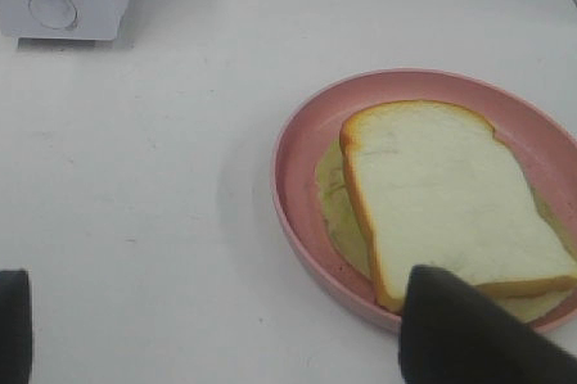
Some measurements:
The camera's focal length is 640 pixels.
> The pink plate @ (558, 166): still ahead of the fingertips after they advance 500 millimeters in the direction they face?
no
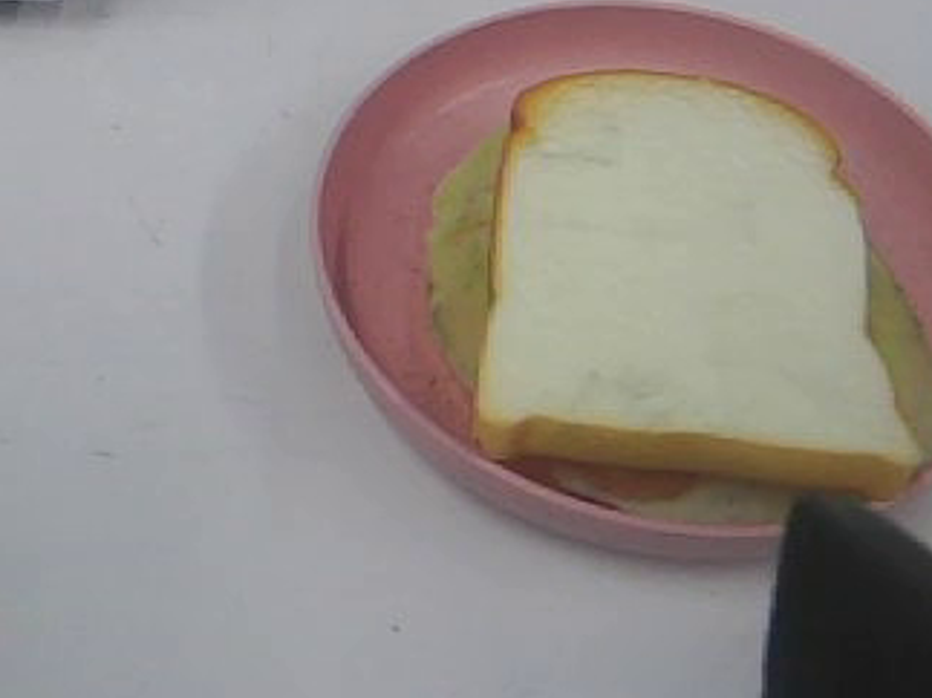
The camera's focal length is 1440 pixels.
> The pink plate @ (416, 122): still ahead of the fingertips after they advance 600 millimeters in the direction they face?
no
